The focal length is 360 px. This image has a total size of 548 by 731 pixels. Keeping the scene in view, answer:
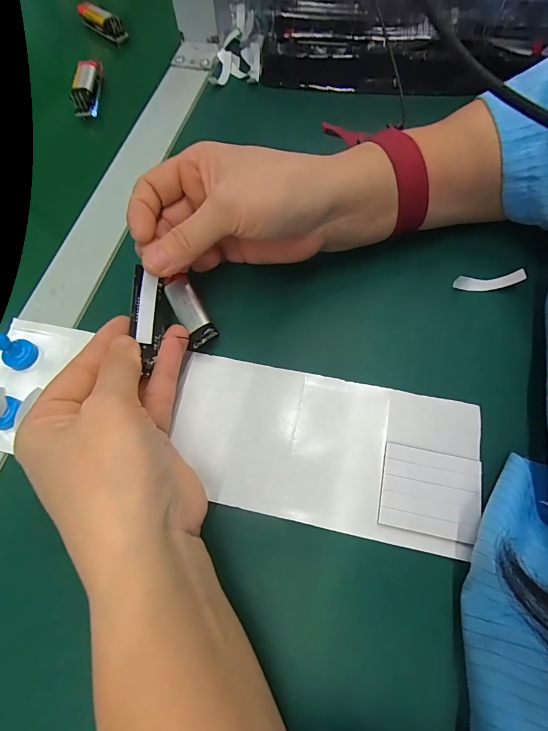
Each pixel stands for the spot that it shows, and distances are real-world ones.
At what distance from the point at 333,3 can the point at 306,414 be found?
0.327 m

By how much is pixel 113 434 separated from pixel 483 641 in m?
0.166

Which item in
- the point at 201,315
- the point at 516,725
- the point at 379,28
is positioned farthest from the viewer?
the point at 379,28

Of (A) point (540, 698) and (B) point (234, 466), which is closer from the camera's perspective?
(A) point (540, 698)

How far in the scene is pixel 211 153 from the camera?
19.6 cm

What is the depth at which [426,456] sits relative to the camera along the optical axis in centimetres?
19.3

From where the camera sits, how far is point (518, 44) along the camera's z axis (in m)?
0.306

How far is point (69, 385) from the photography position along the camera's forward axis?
17.4 cm

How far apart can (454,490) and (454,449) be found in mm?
21

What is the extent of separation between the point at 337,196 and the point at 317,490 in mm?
154

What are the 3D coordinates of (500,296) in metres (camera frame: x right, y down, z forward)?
(0.144, -0.043, 0.231)

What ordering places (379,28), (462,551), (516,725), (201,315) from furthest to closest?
(379,28)
(201,315)
(462,551)
(516,725)

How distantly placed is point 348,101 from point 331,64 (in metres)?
0.032

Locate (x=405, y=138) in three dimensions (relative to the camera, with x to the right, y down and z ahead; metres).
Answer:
(0.072, -0.125, 0.201)

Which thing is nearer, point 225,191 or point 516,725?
point 516,725

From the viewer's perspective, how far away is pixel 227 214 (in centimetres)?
18.1

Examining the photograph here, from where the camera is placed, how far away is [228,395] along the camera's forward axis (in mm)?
210

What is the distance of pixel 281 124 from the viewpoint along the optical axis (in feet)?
1.158

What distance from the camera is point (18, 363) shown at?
22.0 cm

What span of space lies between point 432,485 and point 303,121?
33.9cm

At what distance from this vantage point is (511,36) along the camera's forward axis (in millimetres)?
297

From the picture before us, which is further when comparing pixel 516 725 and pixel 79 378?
pixel 79 378

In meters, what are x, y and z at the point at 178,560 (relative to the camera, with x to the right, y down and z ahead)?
(-0.035, 0.071, 0.133)
